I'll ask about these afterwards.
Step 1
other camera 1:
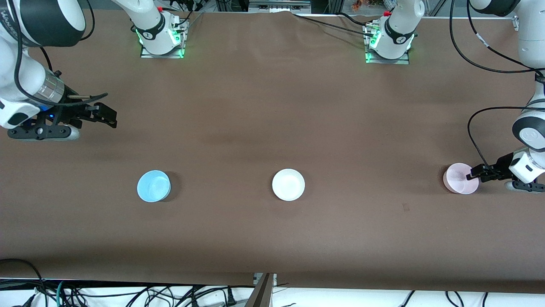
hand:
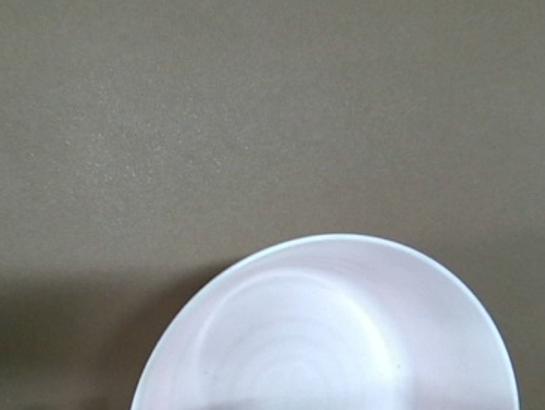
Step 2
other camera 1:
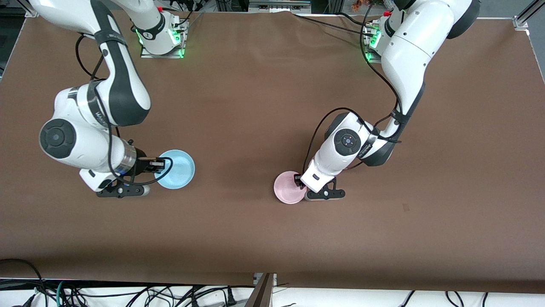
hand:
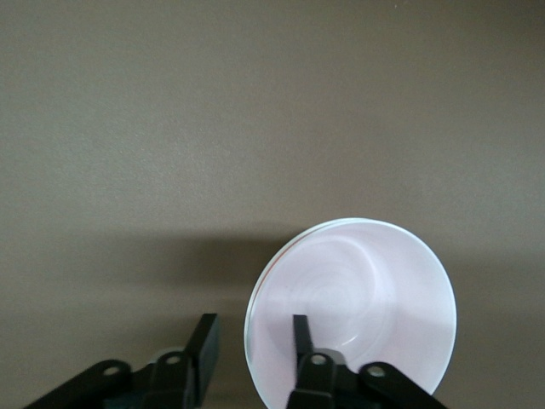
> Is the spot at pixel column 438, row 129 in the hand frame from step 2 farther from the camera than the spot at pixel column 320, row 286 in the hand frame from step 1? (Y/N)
Y
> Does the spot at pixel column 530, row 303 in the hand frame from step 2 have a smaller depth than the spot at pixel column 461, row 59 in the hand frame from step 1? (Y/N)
N
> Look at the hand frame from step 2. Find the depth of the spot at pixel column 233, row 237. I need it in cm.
21.0
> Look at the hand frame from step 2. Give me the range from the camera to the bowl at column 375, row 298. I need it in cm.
20.6
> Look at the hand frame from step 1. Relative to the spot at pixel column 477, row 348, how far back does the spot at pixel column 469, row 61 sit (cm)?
4.0
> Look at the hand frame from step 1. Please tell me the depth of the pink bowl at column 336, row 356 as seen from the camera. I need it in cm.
20.3
